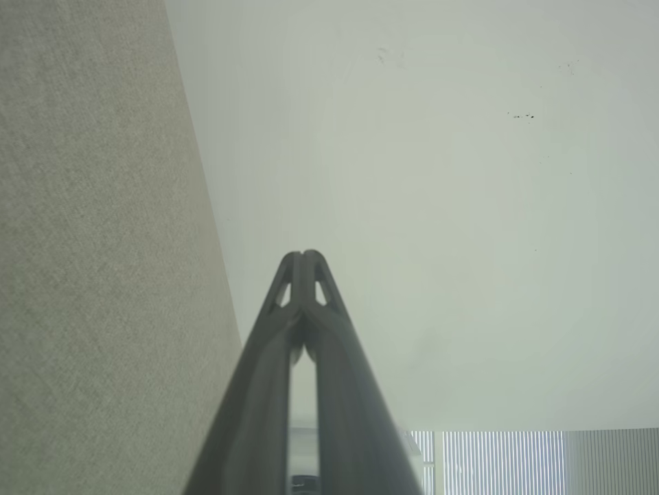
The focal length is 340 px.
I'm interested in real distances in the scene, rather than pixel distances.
How far apart, point to point, are point (386, 36) and point (47, 196)? Roughly is fine. approximately 20 in
Tell me the distance between the camera and point (77, 364). Roughly is fine. approximately 7 in
How far apart, point to point, are point (486, 402) and point (80, 403)? Roughly is fine. approximately 43 in
Along the viewing direction, how far away is point (47, 196)? Roughly is fine. approximately 6 in
Tell me how far into the scene point (80, 403) sits, measured from the camera. Roughly is fine. approximately 8 in
Depth of point (479, 255) from the viewer? Roughly is fine. approximately 30 in
